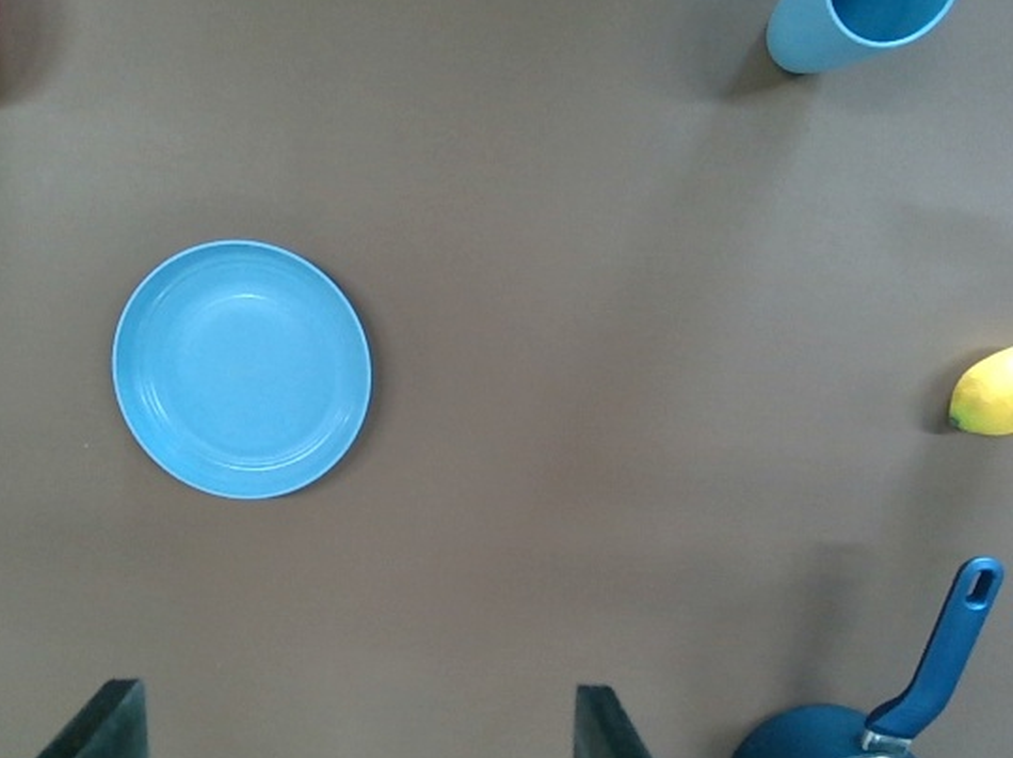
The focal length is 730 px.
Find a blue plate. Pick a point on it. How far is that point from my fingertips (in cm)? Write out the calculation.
Where the fingertips would meet: pixel (367, 702), depth ≈ 16.4 cm
Blue plate: pixel (241, 350), depth ≈ 57.5 cm
Ahead = object depth - fingertip depth = 57.5 - 16.4 = 41.1 cm
Right of the fingertips ≈ -12.6 cm
Down from the fingertips ≈ -12.8 cm
Total distance = √(ahead² + right² + down²) = √(41.1² + (-12.6)² + (-12.8)²) = 44.9 cm
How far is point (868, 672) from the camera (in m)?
0.627
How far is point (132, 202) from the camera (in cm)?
55.7
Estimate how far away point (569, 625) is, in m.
0.624
